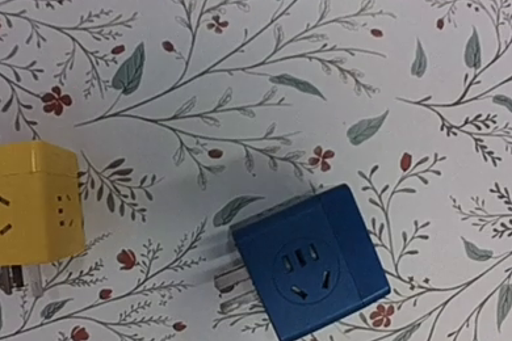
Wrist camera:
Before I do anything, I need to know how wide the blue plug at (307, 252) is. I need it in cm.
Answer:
6 cm
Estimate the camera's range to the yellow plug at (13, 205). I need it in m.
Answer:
0.19 m
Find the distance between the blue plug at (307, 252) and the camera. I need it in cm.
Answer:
20 cm
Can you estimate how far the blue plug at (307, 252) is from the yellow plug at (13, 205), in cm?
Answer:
14 cm
